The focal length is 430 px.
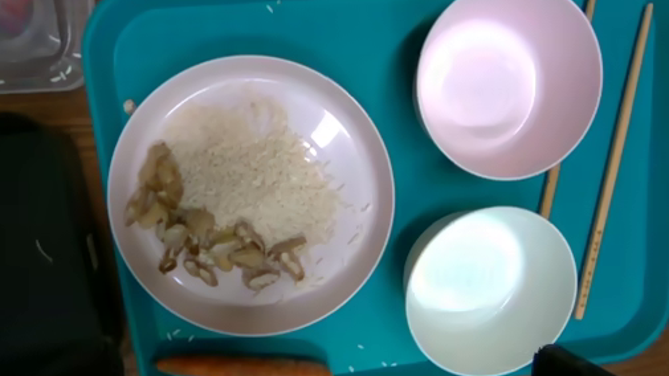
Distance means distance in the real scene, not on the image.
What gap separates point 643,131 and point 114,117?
1.255 feet

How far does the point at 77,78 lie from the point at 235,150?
10.9 cm

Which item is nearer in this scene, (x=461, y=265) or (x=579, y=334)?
(x=461, y=265)

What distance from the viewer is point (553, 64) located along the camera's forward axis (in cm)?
29.4

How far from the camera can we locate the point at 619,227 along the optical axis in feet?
1.12

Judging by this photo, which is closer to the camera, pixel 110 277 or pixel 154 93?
pixel 154 93

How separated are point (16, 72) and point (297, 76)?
0.582 ft

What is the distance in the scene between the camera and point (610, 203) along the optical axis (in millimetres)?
331

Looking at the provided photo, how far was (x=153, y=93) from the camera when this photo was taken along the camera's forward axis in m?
0.27

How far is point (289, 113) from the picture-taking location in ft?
0.96

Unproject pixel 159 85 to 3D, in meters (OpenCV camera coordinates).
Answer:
(-0.115, -0.067, 0.284)

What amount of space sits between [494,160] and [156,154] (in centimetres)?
22.9

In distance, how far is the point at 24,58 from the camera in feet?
0.88

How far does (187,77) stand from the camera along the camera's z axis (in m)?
0.27

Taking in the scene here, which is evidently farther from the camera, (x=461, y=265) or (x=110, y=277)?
(x=461, y=265)

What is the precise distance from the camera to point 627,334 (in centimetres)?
34.9

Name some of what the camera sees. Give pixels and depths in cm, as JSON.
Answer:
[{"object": "small orange stick", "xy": [245, 375], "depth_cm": 29.5}, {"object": "round white plate", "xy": [251, 310], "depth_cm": 30.7}, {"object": "teal plastic serving tray", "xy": [382, 23], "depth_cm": 29.8}]

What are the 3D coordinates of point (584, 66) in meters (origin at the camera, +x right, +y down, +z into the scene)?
(0.158, -0.076, 0.276)
